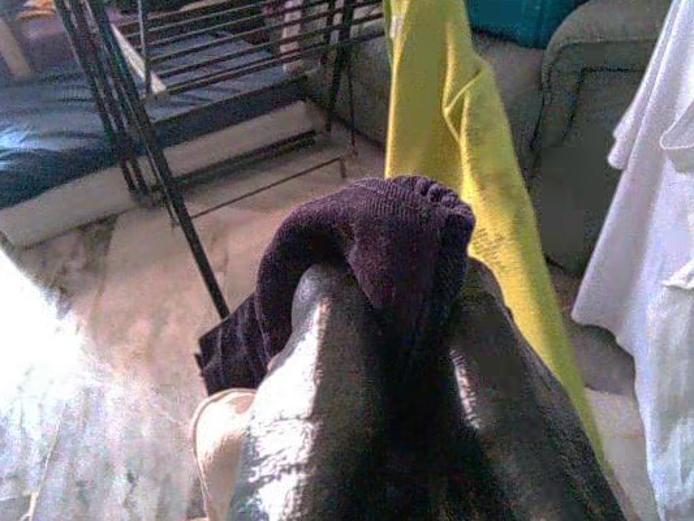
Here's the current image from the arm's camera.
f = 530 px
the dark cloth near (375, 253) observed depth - 6.7 cm
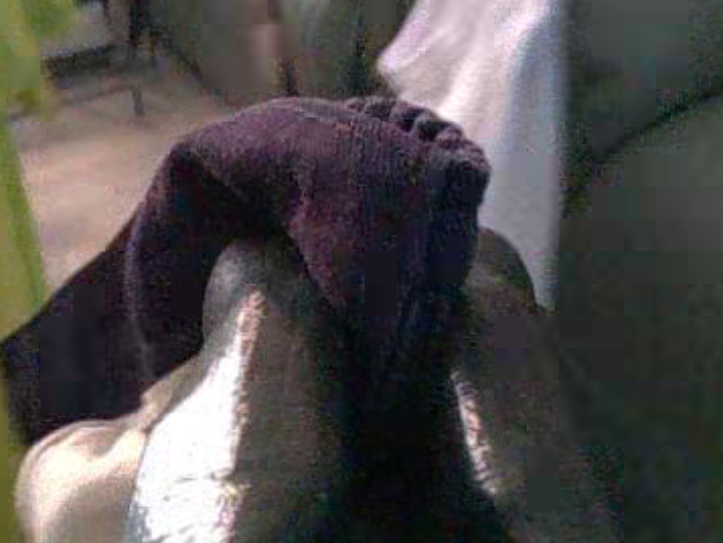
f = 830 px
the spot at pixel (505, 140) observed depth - 50.7 cm
